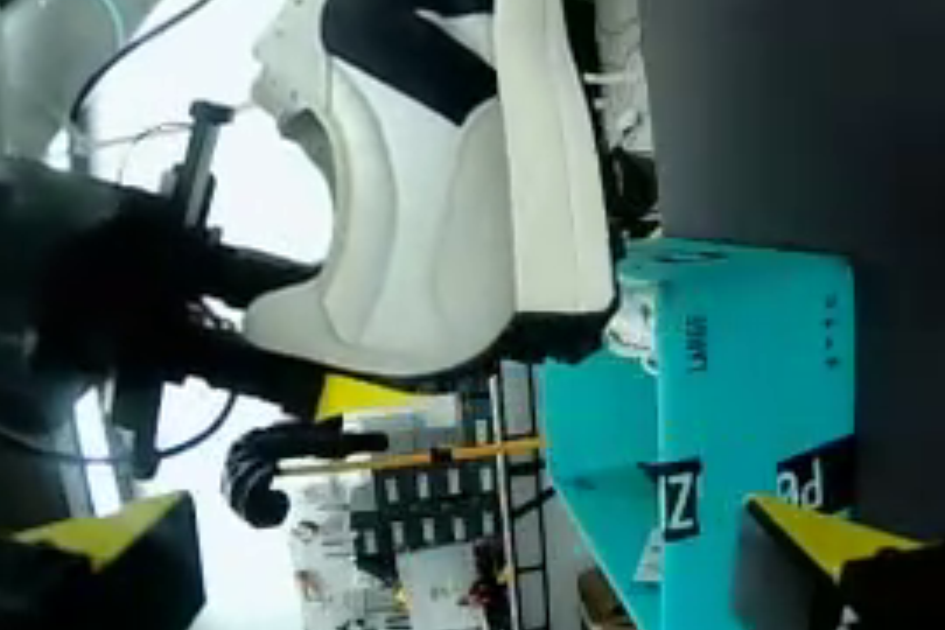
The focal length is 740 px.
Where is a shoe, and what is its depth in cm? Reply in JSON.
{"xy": [421, 75], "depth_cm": 23.8}
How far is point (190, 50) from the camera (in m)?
3.145
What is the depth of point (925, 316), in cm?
39.0
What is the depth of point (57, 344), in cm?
18.3
